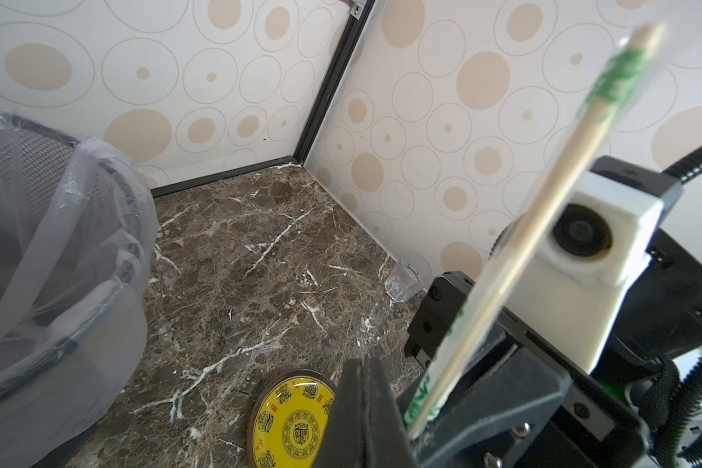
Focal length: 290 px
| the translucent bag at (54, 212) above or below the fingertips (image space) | above |
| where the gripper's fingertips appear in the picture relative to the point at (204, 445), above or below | above |
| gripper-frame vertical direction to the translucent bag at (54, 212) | down |
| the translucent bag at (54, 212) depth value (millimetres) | 244 |
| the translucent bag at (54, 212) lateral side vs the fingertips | left |
